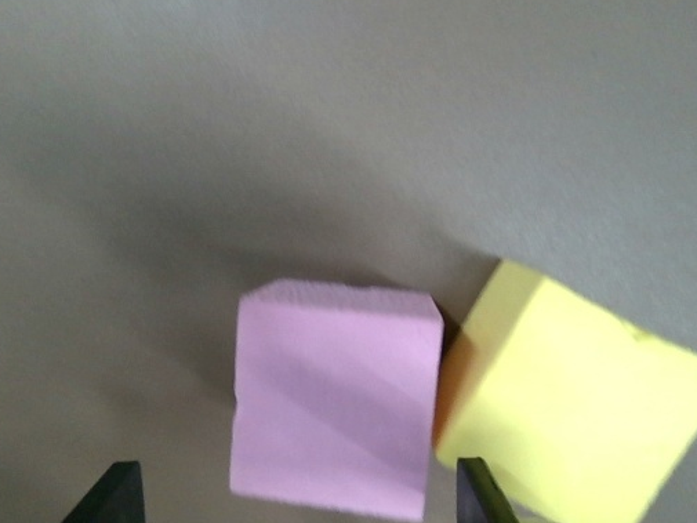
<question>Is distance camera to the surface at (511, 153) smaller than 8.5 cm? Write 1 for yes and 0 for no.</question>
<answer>0</answer>
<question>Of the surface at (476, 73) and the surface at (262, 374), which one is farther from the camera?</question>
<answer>The surface at (476, 73).</answer>
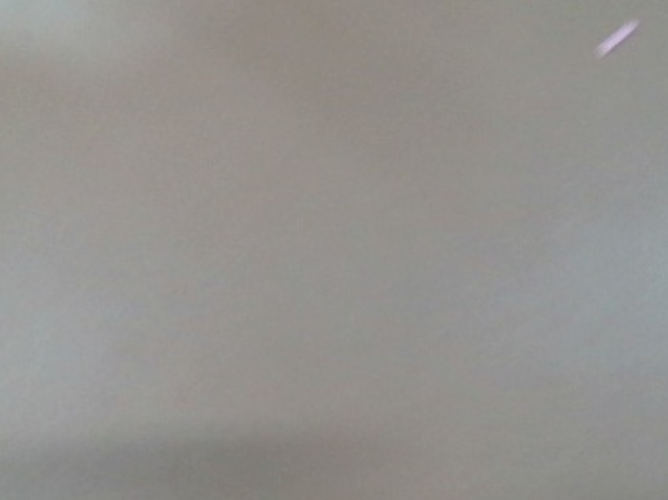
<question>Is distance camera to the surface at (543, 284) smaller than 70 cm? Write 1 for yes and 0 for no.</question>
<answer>1</answer>
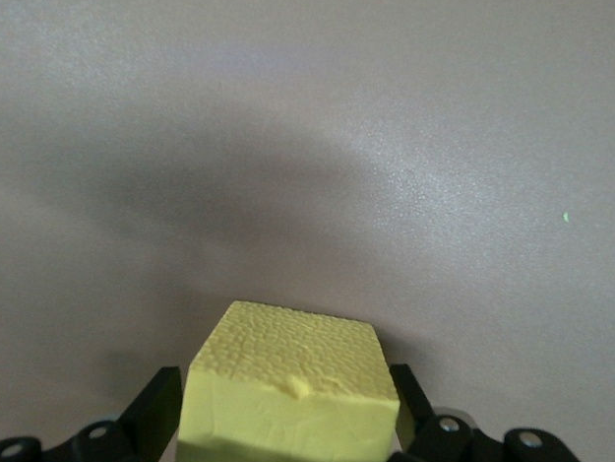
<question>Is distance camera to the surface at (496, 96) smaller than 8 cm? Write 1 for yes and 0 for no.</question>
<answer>0</answer>
